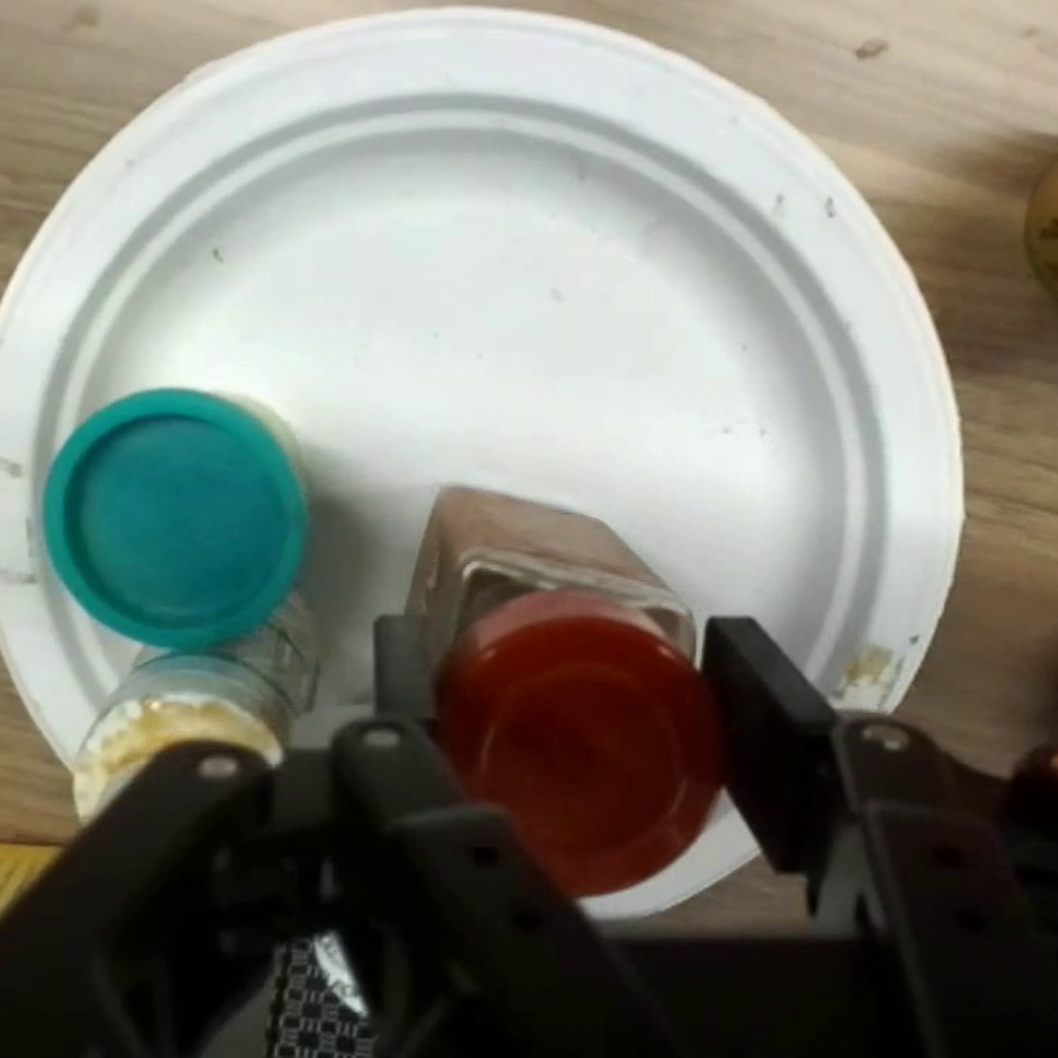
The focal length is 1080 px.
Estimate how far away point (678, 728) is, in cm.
15.3
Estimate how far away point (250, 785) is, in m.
0.12
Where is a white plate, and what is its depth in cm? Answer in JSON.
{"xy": [457, 229], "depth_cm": 23.9}
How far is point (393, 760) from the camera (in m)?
0.12
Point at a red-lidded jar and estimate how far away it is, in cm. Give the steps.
Location: (581, 732)
Endpoints: (476, 621), (693, 841)
Apparent size = sqrt((693 - 476)^2 + (841 - 621)^2) = 309 px
Physical size ≈ 4.4 cm
Depth = focal length * physical size / apparent size = 1080 * 4.4 / 309 = 15.4 cm
